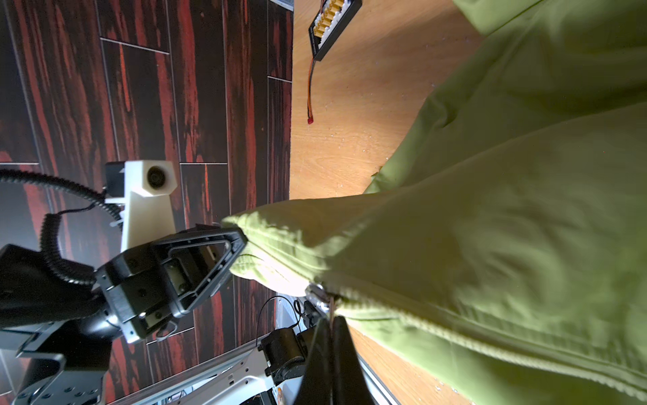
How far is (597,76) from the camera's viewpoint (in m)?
0.138

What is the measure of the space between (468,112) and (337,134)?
27.4cm

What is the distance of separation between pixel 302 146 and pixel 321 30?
0.233m

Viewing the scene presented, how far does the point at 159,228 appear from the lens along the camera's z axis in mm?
219

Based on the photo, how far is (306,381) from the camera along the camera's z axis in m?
0.064

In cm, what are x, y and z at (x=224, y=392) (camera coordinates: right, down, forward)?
(-19.0, 32.2, 40.4)

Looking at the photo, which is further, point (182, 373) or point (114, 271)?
point (182, 373)

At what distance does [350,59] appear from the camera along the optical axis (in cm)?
40.7

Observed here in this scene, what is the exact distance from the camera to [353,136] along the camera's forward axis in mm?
416

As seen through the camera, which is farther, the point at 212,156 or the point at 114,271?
the point at 212,156

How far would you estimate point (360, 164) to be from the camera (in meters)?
0.409

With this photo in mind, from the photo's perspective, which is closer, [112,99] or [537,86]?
[537,86]

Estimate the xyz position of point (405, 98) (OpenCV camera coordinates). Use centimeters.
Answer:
(10.8, -13.4, 32.0)

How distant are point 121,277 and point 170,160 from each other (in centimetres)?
46.4

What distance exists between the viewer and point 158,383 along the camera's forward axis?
65.2 cm

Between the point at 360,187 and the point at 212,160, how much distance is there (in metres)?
0.426

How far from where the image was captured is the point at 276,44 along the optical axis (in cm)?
63.2

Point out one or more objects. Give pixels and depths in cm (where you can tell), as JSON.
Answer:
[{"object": "metal zipper slider", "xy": [315, 291], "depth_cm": 11.2}, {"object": "red wire", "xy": [309, 101]}]
